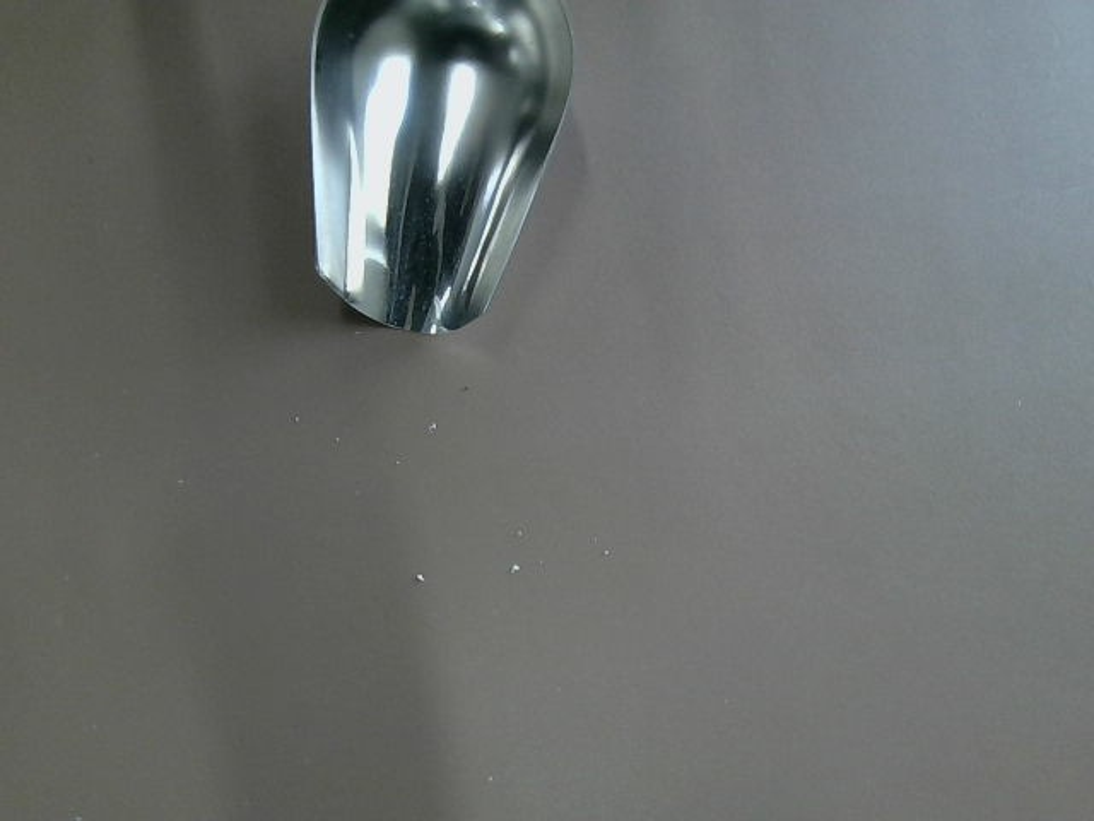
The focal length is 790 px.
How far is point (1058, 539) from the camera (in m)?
0.33
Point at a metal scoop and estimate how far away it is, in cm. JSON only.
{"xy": [435, 154], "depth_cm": 30.9}
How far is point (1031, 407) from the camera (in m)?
0.33
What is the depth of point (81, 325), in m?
0.33
